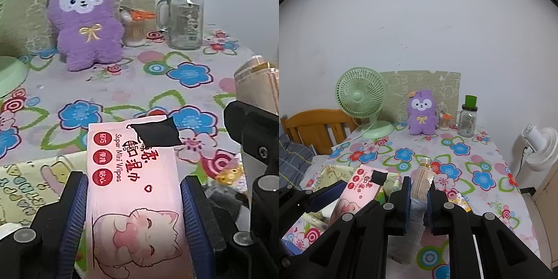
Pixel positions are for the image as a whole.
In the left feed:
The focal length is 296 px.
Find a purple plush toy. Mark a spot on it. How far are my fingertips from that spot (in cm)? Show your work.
Where the fingertips would meet: pixel (130, 182), depth ≈ 13.1 cm
Purple plush toy: pixel (85, 18), depth ≈ 56.8 cm
Ahead = object depth - fingertip depth = 56.8 - 13.1 = 43.7 cm
Right of the fingertips ≈ -9.0 cm
Down from the fingertips ≈ -20.7 cm
Straight-line distance = √(ahead² + right² + down²) = √(43.7² + (-9.0)² + (-20.7)²) = 49.2 cm
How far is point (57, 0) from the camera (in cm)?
57.6
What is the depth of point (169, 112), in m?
0.46
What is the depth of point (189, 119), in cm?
44.4
